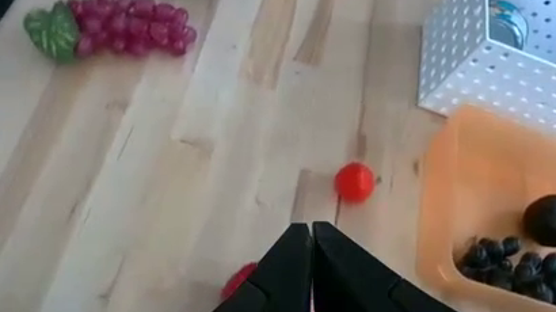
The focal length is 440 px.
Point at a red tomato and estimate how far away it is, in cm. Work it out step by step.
Position in the image: (355, 179)
Edge pixels: (341, 197), (369, 168)
Size in pixels = √((369 - 341)² + (197 - 168)²) = 40 px
True size ≈ 3.9 cm
Depth = focal length · true size / size in pixels = 440 · 3.9 / 40 = 42.9 cm
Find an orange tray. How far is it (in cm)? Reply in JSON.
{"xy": [498, 166], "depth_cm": 51.6}
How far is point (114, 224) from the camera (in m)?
0.372
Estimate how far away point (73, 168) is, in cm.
38.2
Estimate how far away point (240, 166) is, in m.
0.427
